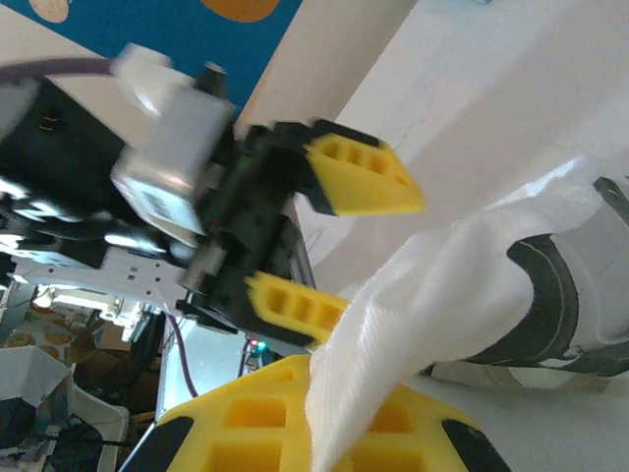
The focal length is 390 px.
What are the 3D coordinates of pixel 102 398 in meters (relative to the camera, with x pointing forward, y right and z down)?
(2.805, -1.539, 1.193)

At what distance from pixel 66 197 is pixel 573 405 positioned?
30.5cm

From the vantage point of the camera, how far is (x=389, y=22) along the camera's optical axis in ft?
2.088

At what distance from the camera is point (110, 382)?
285.1 cm

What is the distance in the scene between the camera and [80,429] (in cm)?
233.9

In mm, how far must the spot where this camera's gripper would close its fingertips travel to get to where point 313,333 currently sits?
69

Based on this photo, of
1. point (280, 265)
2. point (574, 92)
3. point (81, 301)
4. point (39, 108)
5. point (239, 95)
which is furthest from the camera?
point (81, 301)

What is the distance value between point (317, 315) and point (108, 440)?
2.838 meters

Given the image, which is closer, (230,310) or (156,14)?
(230,310)

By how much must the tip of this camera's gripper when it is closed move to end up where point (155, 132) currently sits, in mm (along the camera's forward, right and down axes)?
(43, -57, -70)

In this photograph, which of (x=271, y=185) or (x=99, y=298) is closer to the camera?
(x=271, y=185)

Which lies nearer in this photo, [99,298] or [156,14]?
[156,14]

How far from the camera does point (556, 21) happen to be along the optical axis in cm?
33.8

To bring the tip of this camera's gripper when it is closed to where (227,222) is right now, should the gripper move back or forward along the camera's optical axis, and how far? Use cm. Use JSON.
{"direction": "forward", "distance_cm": 8.5}

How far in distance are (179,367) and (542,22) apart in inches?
34.38

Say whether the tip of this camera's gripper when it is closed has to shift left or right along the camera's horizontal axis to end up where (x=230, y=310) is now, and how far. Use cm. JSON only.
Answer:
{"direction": "left", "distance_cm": 3.7}

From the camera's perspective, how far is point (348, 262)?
475 millimetres

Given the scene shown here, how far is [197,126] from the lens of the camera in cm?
14.0

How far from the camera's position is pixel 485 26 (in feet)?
1.362

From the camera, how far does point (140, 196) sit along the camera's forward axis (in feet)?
0.493

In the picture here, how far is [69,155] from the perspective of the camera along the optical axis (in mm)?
179

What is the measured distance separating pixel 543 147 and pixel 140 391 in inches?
122.36

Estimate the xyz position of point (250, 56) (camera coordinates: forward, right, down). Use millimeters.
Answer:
(626, -102, -292)

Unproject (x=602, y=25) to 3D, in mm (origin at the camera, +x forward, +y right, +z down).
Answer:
(301, 228, -165)

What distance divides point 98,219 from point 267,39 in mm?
504

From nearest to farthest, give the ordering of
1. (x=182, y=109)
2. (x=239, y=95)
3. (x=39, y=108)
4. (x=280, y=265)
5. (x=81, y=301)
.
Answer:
(x=182, y=109)
(x=39, y=108)
(x=280, y=265)
(x=239, y=95)
(x=81, y=301)

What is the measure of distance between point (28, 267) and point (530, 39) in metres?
0.563
